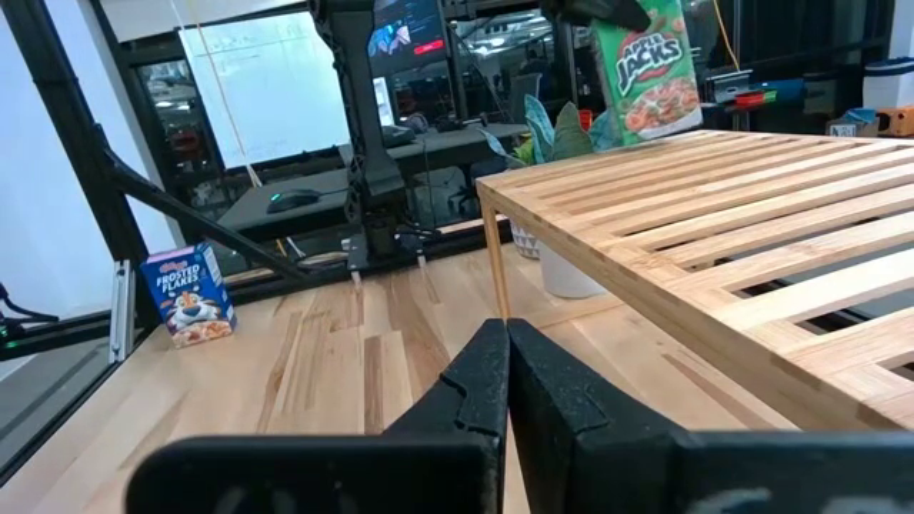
Is a left pan the correct fix for the blue cereal box at (182,273) being off-centre?
[A] yes
[B] no
Answer: [A] yes
Which direction, left or right, would a camera pan that heads away from the green cereal box at (646,57)?
[A] right
[B] left
Answer: [B] left
